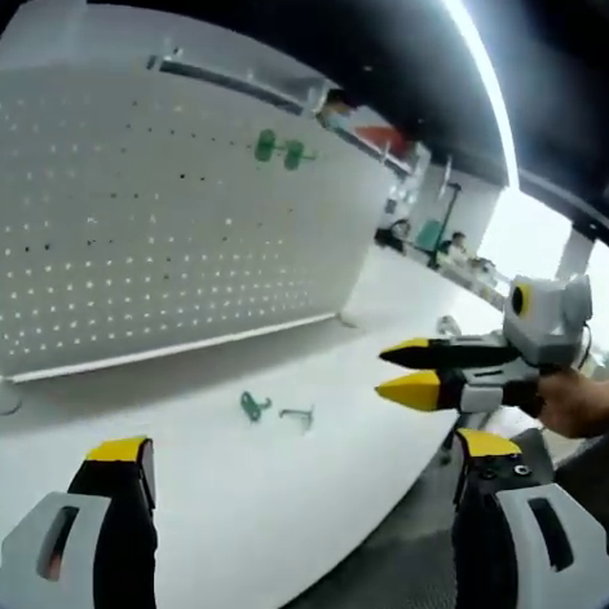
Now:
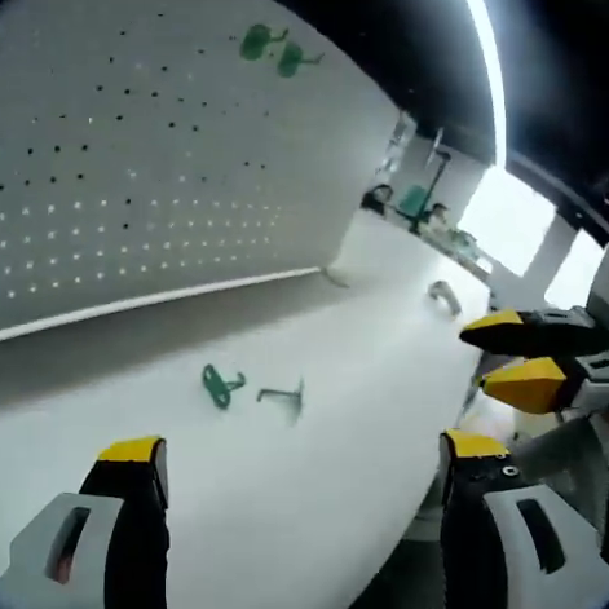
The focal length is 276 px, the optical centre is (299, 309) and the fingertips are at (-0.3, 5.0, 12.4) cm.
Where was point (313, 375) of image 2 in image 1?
[324, 399]
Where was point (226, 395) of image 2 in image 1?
[258, 412]
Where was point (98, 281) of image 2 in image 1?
[145, 323]
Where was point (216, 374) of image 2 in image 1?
[251, 398]
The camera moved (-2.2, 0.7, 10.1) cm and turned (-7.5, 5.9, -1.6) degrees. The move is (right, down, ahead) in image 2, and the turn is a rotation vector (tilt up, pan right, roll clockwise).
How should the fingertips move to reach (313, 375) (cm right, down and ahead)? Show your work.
Same point in image 1: (324, 399)
Lens distortion: too large to triangulate
Estimated depth ≈ 30.9 cm
Right of the camera = (x − centre x) × depth / focal length = (313 − 299) × 30.9 / 276 = 1.6 cm
Down from the camera = (y − centre y) × depth / focal length = (375 − 309) × 30.9 / 276 = 7.4 cm
Offset = (right, down, depth) − fingertips = (1.6, 7.4, 30.9) − (-0.3, 5.0, 12.4) = (1.9, 2.4, 18.5) cm
Between the fingers? no
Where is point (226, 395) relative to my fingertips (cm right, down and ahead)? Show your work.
Same point in image 1: (258, 412)
Lens distortion: too large to triangulate
Estimated depth ≈ 22.4 cm
Right of the camera ≈ -6.3 cm
Down from the camera ≈ 7.4 cm
Offset = (right, down, depth) − fingertips = (-6.3, 7.4, 22.4) − (-0.3, 5.0, 12.4) = (-6.0, 2.4, 10.0) cm
Between the fingers? no
